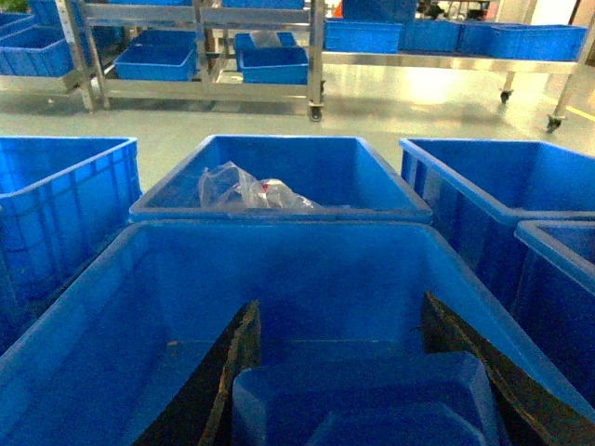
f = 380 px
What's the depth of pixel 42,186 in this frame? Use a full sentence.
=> Pixel 42,186 appears at a camera distance of 50.9 cm.
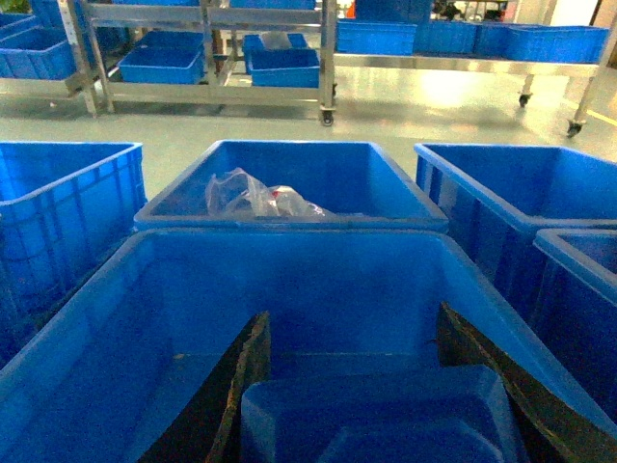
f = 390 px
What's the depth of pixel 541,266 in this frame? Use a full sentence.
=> Pixel 541,266 appears at a camera distance of 41.7 cm.
